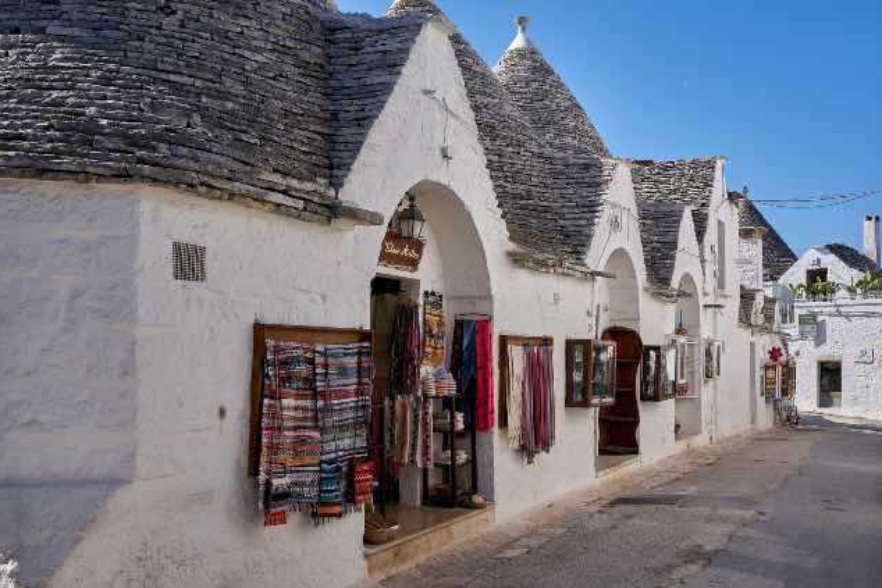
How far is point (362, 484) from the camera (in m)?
6.82
